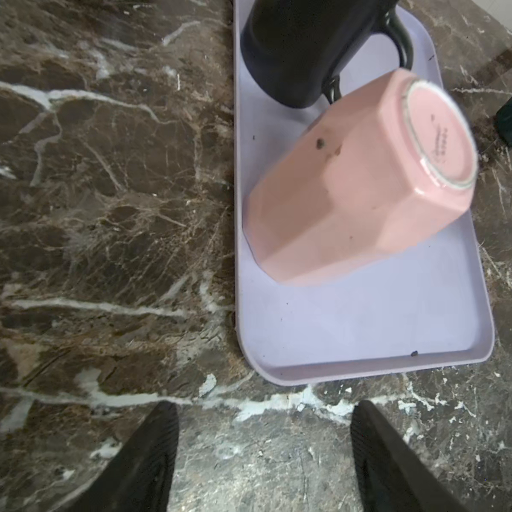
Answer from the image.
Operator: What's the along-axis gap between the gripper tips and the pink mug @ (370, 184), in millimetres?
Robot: around 52 millimetres
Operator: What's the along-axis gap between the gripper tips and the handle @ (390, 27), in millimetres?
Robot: around 162 millimetres
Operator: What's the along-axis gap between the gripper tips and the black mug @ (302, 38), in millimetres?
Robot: around 164 millimetres
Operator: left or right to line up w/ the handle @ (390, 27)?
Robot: right
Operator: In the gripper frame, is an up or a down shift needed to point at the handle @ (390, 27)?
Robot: up
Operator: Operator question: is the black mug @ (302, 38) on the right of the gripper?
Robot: yes
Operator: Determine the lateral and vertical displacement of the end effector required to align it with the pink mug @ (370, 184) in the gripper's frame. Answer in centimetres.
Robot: 4.4 centimetres right, 6.1 centimetres up
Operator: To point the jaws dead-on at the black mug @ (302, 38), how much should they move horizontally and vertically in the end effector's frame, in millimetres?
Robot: 28 millimetres right, 123 millimetres up
